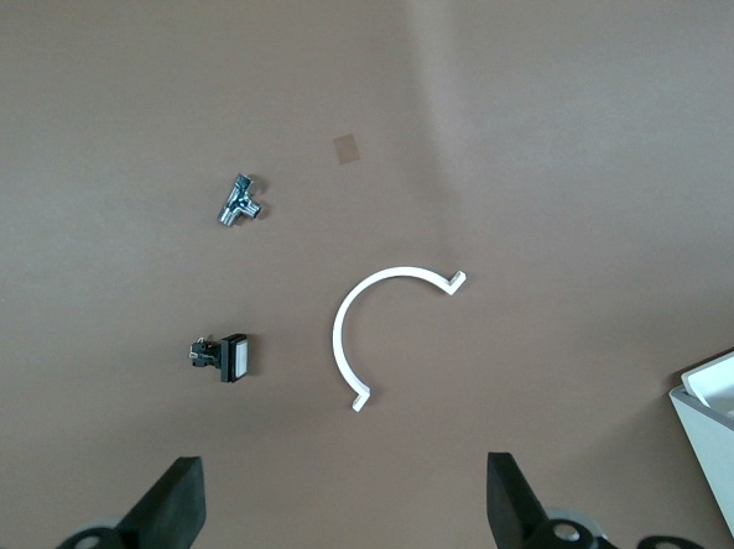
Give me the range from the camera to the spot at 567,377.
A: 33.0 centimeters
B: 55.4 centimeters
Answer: B
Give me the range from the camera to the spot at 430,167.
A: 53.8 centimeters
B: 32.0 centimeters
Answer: A
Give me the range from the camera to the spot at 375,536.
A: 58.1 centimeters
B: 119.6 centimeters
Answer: A
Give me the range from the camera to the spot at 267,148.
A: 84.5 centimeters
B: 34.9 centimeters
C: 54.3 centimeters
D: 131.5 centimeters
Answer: C
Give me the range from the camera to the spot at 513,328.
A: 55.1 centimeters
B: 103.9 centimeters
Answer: A
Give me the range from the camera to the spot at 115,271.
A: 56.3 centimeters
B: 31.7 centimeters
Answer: A
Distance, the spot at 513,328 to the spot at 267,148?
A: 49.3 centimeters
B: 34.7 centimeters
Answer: B
